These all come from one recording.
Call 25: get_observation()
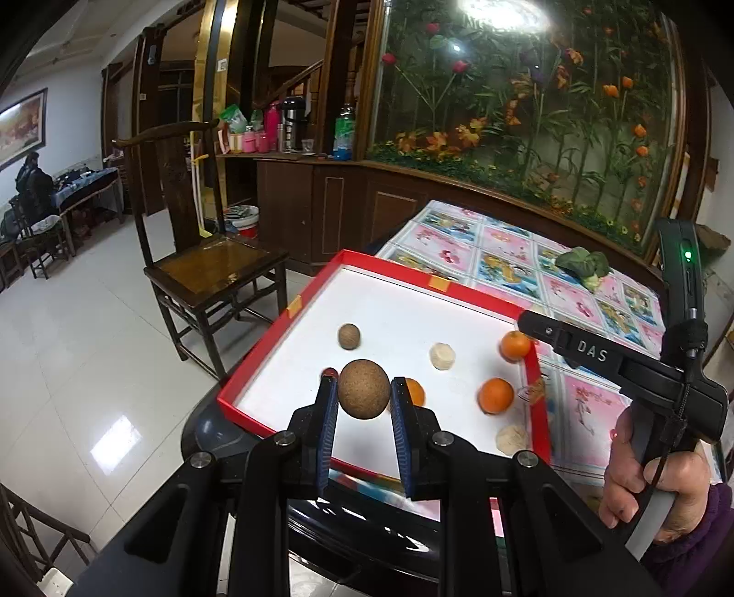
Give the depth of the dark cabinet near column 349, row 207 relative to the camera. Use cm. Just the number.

154.4

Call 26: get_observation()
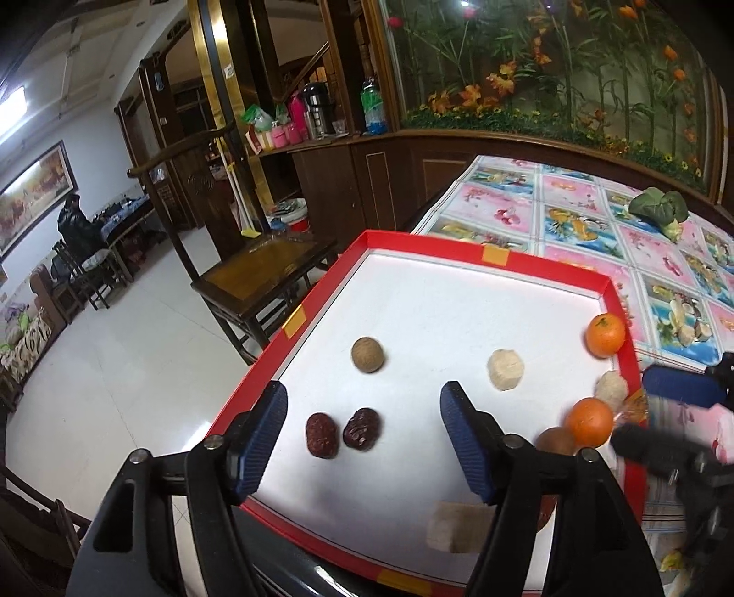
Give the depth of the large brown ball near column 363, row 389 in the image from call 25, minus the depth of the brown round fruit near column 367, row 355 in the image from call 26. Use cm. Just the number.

-7.2

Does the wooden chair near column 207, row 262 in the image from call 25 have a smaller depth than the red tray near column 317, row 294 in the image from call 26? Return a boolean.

False

